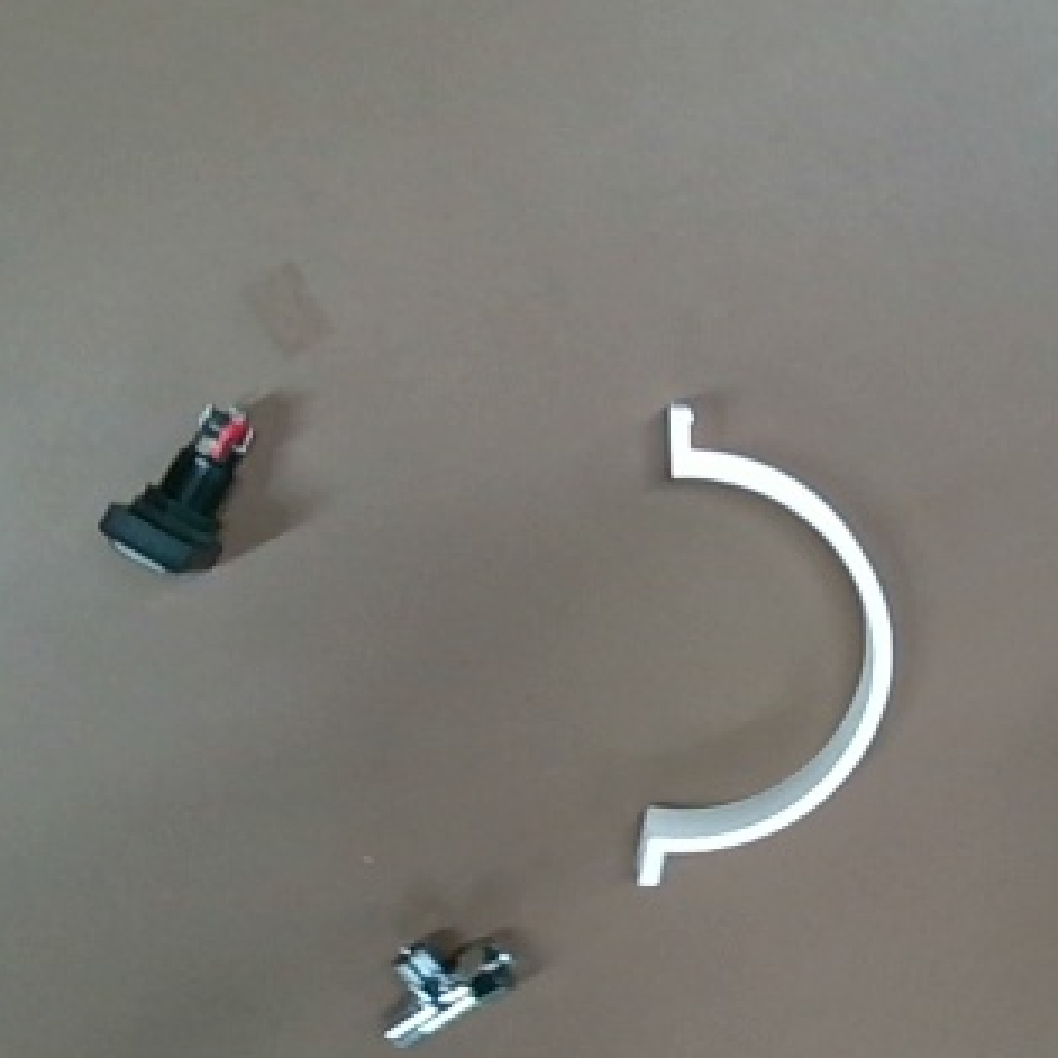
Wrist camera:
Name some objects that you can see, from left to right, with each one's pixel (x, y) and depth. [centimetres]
black cylindrical connector: [173, 527]; 46.5 cm
silver metal fitting: [439, 988]; 54.7 cm
white curved plastic part: [665, 830]; 53.3 cm

